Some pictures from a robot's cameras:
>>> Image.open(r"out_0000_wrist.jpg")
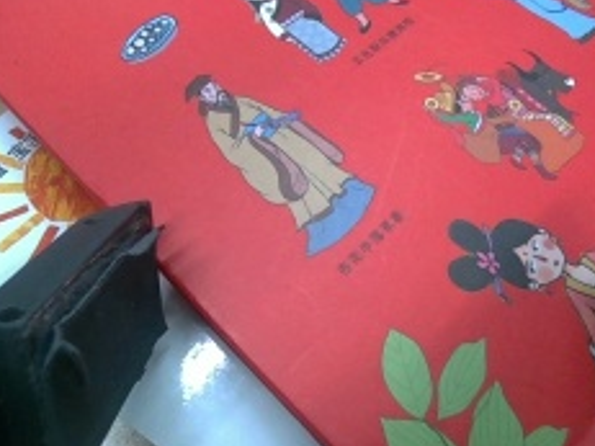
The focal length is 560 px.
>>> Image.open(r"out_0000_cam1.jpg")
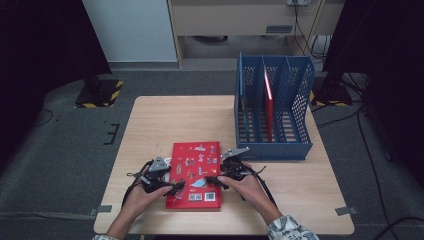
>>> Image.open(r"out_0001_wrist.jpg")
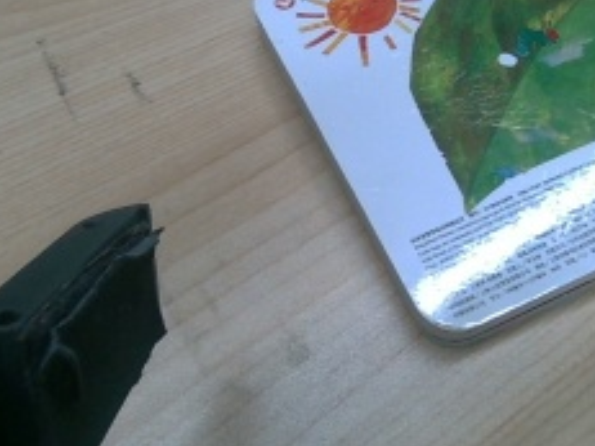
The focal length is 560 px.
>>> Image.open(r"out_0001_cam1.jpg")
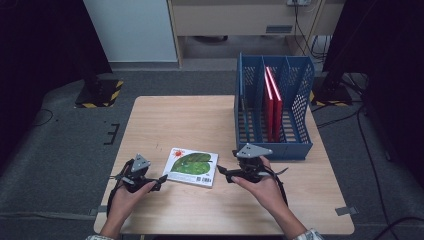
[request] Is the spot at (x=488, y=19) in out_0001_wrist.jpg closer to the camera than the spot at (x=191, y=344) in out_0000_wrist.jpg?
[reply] Nope
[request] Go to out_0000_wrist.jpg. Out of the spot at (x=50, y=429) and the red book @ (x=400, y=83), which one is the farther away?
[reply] The red book @ (x=400, y=83)
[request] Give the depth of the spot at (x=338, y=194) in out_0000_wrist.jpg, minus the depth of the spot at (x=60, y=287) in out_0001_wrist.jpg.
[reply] 2.7 centimetres
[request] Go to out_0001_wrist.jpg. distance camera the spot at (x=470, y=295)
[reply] 12.9 centimetres
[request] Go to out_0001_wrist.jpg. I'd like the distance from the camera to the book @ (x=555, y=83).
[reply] 15.4 centimetres
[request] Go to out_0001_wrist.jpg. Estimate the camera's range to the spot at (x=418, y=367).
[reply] 13.1 centimetres
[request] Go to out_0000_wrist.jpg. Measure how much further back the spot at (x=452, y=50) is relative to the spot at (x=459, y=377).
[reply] 3.0 centimetres
